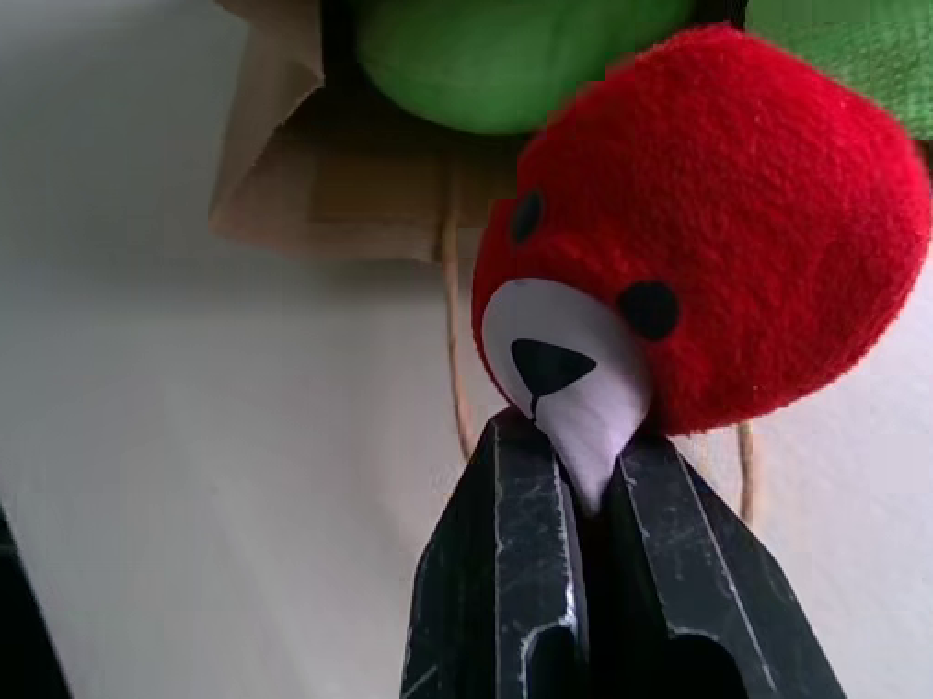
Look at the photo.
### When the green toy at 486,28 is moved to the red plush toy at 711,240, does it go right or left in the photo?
right

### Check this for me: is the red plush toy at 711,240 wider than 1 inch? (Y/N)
Y

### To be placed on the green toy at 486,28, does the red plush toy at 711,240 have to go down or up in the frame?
up

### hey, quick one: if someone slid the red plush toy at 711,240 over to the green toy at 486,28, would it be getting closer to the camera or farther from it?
farther

